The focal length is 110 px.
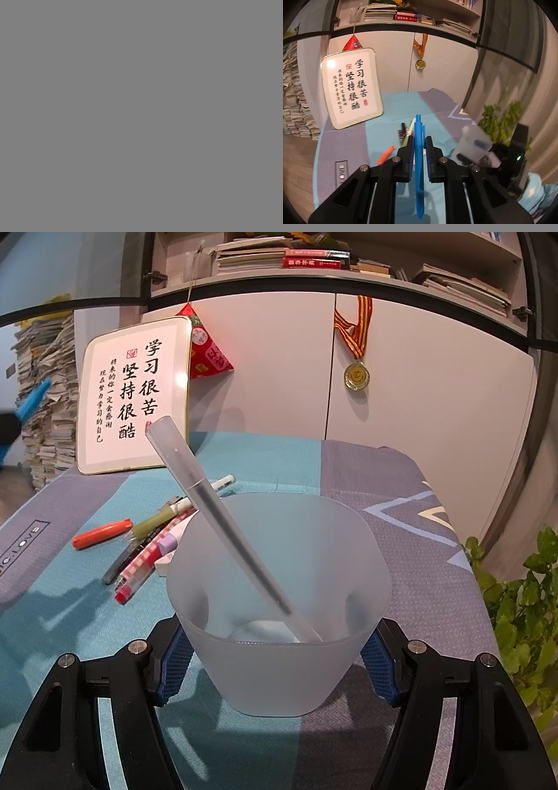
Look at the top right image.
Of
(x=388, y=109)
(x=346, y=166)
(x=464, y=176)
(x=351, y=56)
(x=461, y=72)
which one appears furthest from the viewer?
(x=461, y=72)

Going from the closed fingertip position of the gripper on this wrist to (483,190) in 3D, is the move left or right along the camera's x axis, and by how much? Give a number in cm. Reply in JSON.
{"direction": "right", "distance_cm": 3.8}

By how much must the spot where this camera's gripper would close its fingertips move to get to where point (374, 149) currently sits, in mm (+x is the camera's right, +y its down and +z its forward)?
(-122, 62, 118)

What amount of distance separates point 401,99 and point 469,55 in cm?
63.4

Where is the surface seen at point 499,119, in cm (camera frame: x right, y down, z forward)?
(59.4, 4.9, 64.0)

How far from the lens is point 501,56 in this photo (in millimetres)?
542

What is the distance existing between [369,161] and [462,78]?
83.1 cm

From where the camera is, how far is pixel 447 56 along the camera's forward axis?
0.63 m

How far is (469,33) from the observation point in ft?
2.09

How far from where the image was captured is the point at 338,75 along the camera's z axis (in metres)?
0.23

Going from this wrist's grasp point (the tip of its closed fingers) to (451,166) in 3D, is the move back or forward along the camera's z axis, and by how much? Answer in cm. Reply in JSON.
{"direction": "back", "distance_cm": 6.1}

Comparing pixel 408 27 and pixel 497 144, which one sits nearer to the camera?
pixel 497 144

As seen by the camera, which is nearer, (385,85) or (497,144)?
(497,144)

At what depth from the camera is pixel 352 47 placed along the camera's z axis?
1.157ft

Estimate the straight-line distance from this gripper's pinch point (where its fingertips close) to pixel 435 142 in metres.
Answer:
0.18

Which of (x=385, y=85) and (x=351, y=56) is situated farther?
(x=385, y=85)

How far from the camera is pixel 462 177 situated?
62 mm

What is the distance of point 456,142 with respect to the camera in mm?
313

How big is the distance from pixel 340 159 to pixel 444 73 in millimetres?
751

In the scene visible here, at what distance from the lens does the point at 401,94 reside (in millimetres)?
488

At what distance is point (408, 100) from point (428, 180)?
1.075ft

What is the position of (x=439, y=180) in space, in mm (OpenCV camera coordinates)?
(14, 51, 66)

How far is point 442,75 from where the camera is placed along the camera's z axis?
71.6 cm

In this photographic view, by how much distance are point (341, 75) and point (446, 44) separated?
0.62 metres

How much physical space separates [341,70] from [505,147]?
1.669ft

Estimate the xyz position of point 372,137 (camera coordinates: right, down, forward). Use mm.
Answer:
(-141, 73, 275)

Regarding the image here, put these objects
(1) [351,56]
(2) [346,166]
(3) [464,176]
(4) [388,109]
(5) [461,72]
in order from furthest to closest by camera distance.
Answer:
(5) [461,72]
(4) [388,109]
(1) [351,56]
(2) [346,166]
(3) [464,176]
